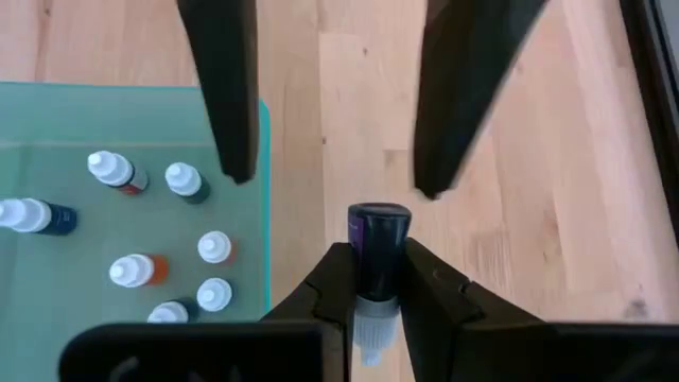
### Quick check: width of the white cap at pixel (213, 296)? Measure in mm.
19

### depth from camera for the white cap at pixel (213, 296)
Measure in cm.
18

